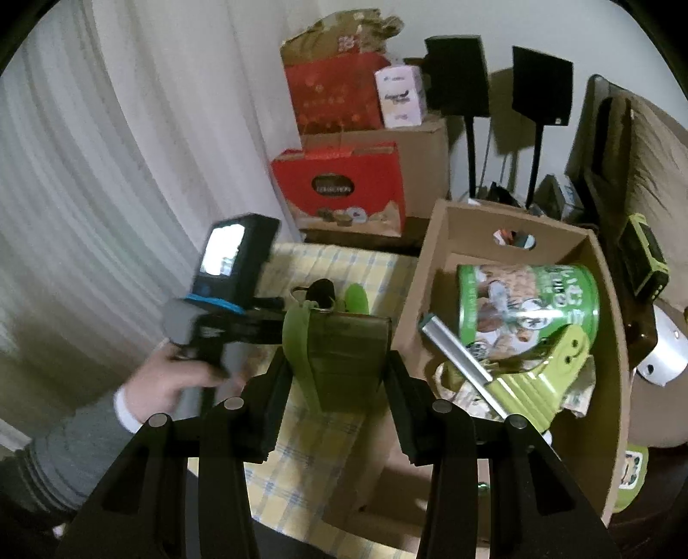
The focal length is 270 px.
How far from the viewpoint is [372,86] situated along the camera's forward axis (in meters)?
0.492

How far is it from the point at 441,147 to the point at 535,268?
1.662 feet

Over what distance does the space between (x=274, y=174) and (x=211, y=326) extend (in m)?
0.592

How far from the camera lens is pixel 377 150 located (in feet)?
1.741

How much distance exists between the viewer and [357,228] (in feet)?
2.315

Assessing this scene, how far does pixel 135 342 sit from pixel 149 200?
36.5 cm

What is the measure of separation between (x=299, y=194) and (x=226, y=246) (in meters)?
0.524

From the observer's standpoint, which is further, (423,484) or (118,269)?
(118,269)

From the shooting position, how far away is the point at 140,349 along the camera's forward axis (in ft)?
1.724

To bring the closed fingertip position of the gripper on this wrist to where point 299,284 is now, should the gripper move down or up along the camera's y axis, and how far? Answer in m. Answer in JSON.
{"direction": "up", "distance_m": 0.038}

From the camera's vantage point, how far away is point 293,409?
0.898 feet

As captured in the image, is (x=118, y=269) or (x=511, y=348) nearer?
(x=511, y=348)

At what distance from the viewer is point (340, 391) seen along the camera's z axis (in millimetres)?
115

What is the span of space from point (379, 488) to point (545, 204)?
107.1cm

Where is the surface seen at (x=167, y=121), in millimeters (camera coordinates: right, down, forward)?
(-297, -289, 327)

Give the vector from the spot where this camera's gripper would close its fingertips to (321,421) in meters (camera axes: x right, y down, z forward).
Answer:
(-0.018, 0.110, 0.129)

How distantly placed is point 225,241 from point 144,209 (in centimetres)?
34.1

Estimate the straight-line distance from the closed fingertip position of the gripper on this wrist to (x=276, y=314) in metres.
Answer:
0.086

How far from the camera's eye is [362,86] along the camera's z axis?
489mm

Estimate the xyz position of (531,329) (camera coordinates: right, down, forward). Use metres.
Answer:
(0.164, 0.037, 0.178)

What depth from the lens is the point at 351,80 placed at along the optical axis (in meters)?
0.482

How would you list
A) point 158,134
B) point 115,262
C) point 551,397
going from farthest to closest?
point 115,262
point 158,134
point 551,397

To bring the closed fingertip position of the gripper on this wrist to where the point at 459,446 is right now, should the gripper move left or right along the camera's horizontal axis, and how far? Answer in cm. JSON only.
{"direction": "right", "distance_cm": 3.0}

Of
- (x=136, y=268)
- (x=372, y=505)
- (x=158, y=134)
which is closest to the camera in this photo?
(x=372, y=505)

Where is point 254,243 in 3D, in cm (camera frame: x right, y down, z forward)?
(-6.2, -3.2, 19.2)

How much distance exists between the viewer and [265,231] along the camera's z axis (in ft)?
0.649

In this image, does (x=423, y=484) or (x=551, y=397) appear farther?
(x=423, y=484)
